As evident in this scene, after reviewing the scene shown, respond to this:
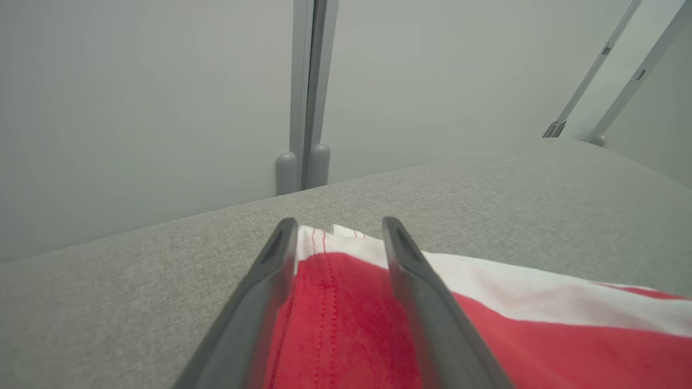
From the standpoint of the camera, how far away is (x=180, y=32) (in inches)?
11.60

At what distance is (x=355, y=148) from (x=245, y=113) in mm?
250

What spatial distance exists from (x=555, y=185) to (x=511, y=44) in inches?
18.91

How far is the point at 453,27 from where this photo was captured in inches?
19.64

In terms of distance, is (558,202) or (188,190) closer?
(558,202)

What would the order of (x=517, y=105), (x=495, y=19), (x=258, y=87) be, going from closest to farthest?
(x=258, y=87) < (x=495, y=19) < (x=517, y=105)

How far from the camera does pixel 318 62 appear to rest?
41.5cm

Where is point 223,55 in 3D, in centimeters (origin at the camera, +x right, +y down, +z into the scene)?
(-15.7, -19.4, 33.2)

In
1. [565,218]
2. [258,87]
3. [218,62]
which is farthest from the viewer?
[258,87]

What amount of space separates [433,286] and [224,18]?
0.38 m

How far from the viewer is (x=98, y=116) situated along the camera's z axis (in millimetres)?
299

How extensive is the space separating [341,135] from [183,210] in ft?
1.04

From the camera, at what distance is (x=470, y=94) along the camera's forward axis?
648 mm

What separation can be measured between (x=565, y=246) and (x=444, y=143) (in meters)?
0.59

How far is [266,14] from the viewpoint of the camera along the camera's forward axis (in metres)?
0.33

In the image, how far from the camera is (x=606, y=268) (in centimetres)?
17.3

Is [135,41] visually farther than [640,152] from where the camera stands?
No

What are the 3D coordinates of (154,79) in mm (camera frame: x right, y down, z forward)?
(-229, -154, 309)

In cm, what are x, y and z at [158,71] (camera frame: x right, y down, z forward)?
(-22.3, -16.2, 30.6)

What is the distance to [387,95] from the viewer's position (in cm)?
52.7

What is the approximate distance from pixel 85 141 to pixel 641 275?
552 mm

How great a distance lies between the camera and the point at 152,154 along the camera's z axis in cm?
35.9

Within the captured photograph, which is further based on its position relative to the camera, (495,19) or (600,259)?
(495,19)
